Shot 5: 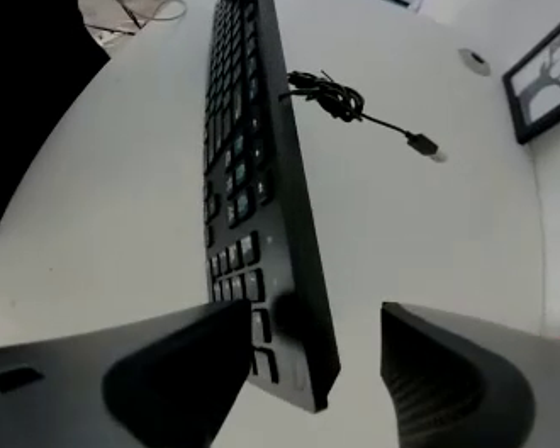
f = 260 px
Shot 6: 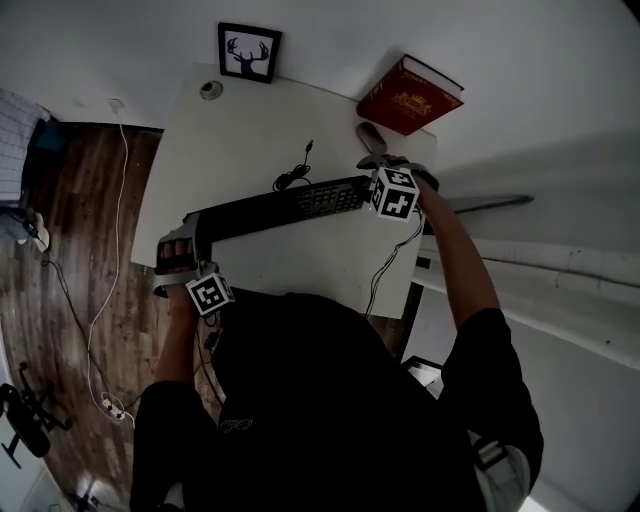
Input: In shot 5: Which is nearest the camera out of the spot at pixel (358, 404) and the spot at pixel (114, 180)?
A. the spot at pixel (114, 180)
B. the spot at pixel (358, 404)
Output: B. the spot at pixel (358, 404)
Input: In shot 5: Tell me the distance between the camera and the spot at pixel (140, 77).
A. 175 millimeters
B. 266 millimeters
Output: B. 266 millimeters
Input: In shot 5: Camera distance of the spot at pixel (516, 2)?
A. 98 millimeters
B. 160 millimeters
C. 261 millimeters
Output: C. 261 millimeters
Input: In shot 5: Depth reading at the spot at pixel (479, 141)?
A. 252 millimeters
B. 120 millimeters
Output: A. 252 millimeters
